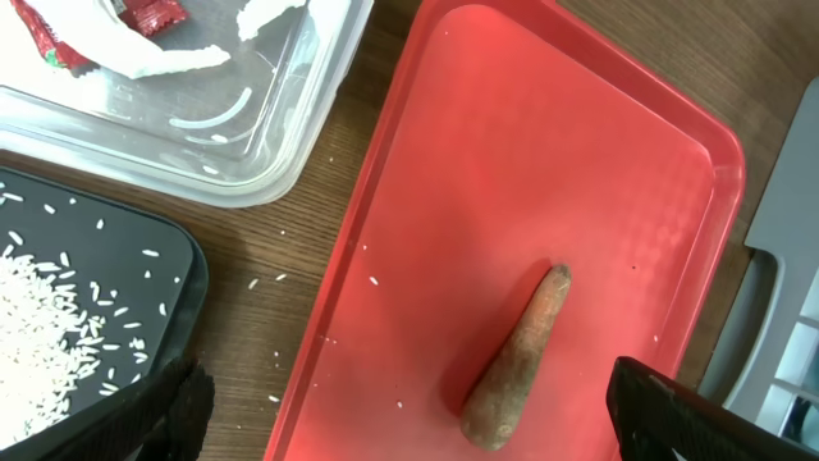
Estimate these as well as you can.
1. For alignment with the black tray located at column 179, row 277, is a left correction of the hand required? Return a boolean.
true
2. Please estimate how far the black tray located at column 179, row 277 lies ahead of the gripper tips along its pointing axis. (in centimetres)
9.9 centimetres
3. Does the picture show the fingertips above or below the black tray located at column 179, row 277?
below
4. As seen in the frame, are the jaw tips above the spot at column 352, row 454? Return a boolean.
true
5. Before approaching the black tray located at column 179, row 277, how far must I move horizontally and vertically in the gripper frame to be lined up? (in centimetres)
left 11.1 centimetres / down 3.6 centimetres
